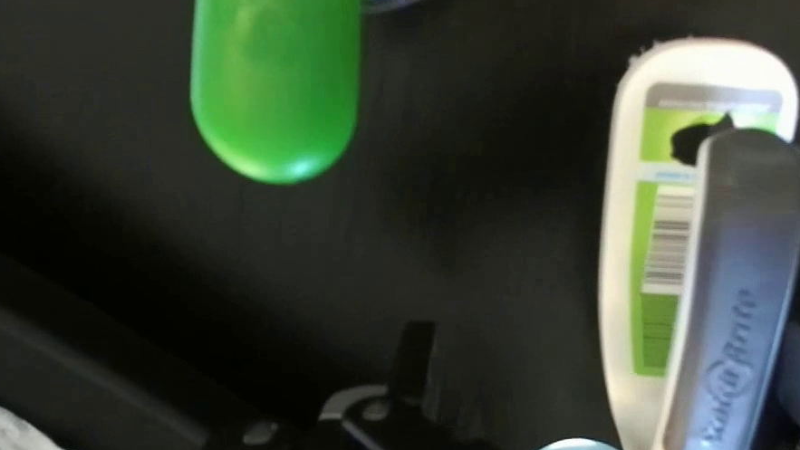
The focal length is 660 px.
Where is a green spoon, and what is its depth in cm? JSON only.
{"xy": [276, 56], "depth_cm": 8.6}
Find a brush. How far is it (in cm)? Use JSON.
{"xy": [744, 301], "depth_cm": 11.9}
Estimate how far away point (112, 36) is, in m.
0.167
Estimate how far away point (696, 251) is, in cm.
11.9
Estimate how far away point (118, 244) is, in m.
0.190
